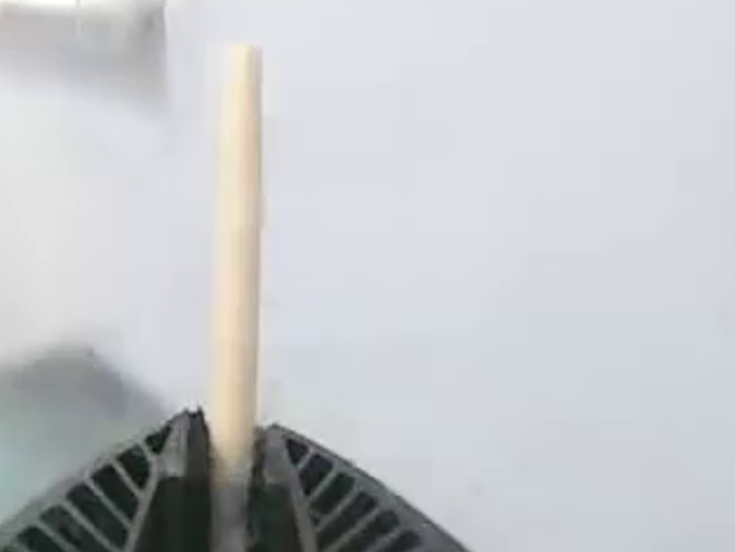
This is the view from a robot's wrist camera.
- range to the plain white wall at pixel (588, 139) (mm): 508
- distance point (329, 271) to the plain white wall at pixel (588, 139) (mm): 199
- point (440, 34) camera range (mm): 541
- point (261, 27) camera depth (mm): 622
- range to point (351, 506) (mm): 112
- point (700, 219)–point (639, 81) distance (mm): 68
